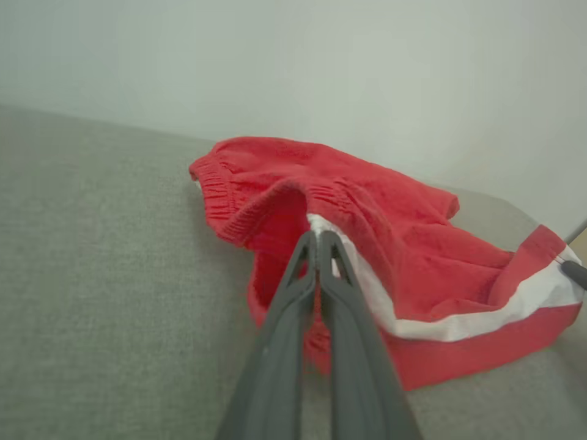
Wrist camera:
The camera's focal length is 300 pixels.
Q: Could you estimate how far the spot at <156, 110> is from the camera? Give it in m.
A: Close to 0.469m.
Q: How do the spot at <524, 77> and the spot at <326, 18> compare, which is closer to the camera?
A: The spot at <326, 18>, I think.
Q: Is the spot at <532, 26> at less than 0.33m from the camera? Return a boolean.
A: False
